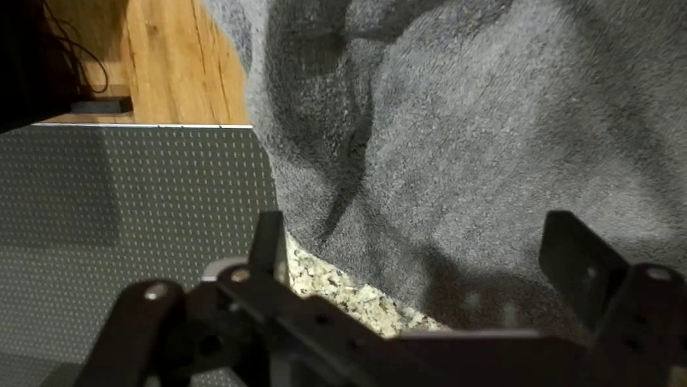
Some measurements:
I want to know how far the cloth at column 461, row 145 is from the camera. 0.292m.
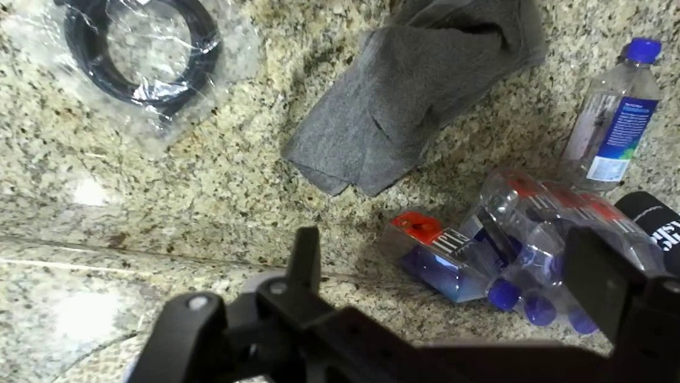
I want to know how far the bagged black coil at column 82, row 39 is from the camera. 0.421m.
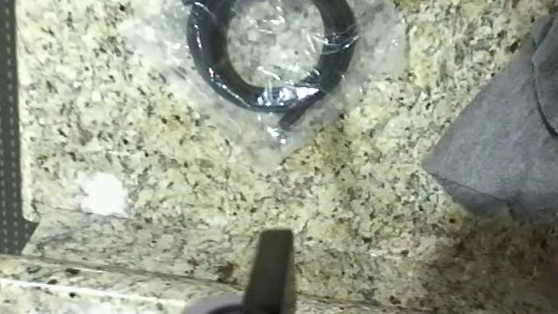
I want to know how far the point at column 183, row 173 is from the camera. 0.641m.
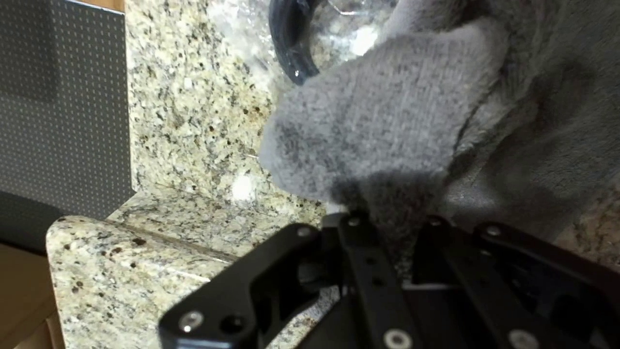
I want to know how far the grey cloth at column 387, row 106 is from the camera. 0.121m.
